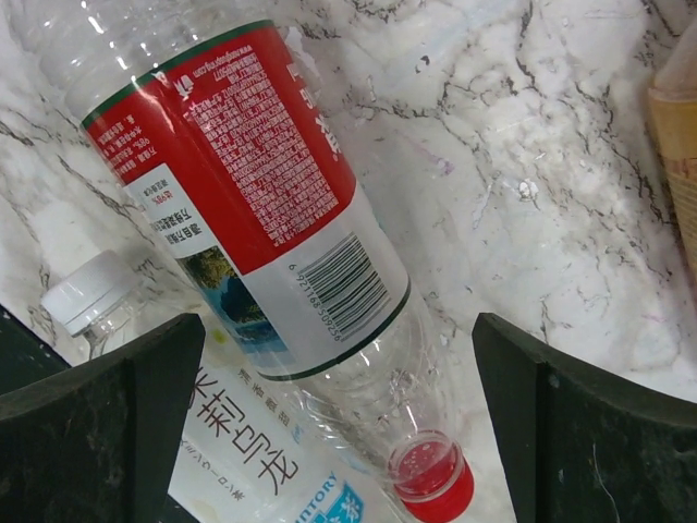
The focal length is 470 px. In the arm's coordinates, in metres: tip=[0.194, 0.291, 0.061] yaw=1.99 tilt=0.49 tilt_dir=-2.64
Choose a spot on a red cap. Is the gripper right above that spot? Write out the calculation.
Red cap: at (438, 493)
Where the gripper would land: (334, 322)
Offset right in the picture ~ 0.039 m
Offset up in the picture ~ -0.081 m
Picture right, in the arm's axes = (cos(yaw), sin(yaw)) = (cos(1.99), sin(1.99)) = (-0.407, 0.913)
Picture up, in the arm's axes = (-sin(yaw), cos(yaw)) = (-0.913, -0.407)
Move = offset right * picture right + offset up * picture up = 0.039 * (-0.407, 0.913) + (-0.081) * (-0.913, -0.407) = (0.058, 0.069) m
Target = tip + move = (0.194, 0.291) + (0.058, 0.069) = (0.252, 0.360) m
Distance to move = sqrt(0.058**2 + 0.069**2) = 0.090 m
Lined up (within 0.02 m)? 0.090 >= 0.02, so no
